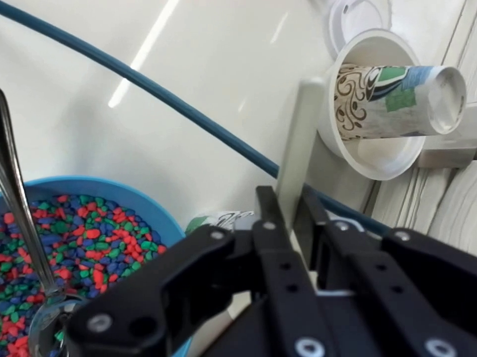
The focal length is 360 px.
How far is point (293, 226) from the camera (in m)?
0.17
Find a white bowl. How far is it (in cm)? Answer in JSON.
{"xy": [380, 157], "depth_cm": 41.5}
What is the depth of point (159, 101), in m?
0.32
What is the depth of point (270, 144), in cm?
37.6
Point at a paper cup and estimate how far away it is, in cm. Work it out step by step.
Pixel: (396, 102)
Edge pixels: (399, 66), (399, 137)
Size in the image = 137 − 66 = 71 px
True size ≈ 6.6 cm
Depth = focal length × true size / size in the image = 360 × 6.6 / 71 = 33.5 cm
